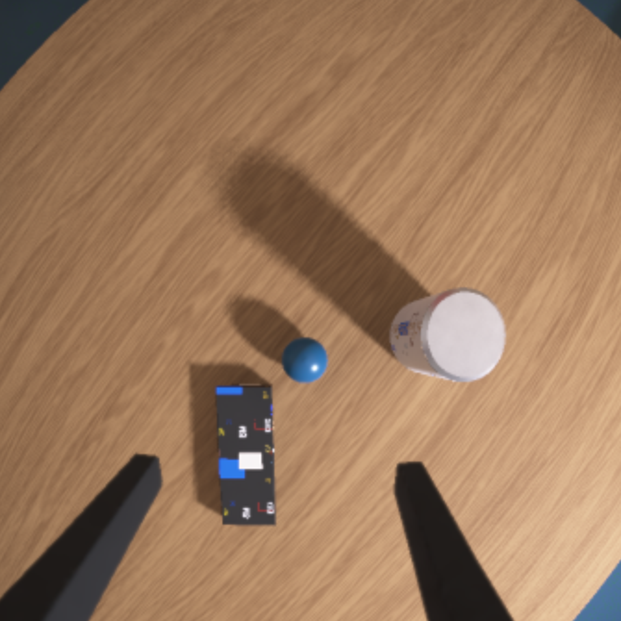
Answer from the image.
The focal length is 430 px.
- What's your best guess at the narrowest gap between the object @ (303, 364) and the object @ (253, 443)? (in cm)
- 1.8 cm
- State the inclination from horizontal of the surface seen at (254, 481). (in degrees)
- 0 deg
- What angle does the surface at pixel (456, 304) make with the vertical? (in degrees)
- 89 deg
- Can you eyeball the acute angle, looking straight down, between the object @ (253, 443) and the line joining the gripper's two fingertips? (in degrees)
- 89 deg
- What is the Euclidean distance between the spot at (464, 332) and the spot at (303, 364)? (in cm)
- 14.2 cm
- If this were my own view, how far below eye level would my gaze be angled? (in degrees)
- 85 deg
